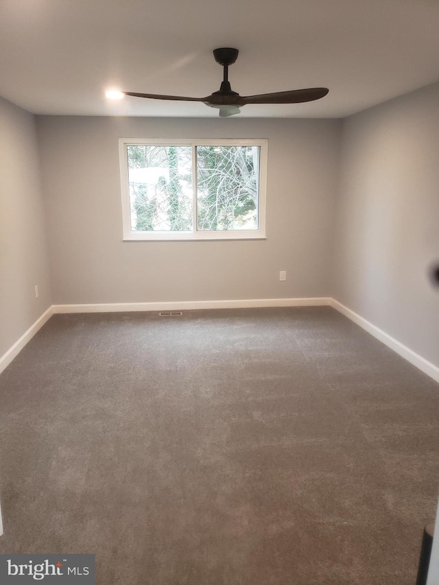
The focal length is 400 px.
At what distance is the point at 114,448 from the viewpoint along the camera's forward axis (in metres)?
2.32

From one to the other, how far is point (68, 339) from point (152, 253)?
4.52 ft

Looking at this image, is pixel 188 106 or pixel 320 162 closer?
pixel 188 106

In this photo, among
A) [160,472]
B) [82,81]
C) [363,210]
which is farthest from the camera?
[363,210]

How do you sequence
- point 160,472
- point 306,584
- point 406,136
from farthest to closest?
point 406,136 > point 160,472 > point 306,584

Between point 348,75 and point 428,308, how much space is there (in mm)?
1852

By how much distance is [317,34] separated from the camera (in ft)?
6.68

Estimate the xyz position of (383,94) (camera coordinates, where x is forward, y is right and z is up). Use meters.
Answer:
(3.38, 1.38, 1.66)

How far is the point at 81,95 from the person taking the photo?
3303 mm

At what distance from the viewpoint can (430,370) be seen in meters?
3.19

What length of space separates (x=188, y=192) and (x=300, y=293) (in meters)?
1.83

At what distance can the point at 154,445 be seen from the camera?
2.36 meters

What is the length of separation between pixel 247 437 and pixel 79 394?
1.31 m

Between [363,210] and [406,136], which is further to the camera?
[363,210]

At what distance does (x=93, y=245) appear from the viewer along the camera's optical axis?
15.2 ft

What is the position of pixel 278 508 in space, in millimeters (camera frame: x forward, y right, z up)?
(1886, 278, -1011)

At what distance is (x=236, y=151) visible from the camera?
467 cm

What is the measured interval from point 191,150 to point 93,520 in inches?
150

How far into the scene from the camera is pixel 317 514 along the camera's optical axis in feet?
6.06

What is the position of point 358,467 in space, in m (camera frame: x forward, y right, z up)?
(2.15, 0.74, -0.93)

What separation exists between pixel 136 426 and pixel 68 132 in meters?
3.32

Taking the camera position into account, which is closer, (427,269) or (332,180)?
(427,269)

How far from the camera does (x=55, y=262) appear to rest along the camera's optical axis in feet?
15.2
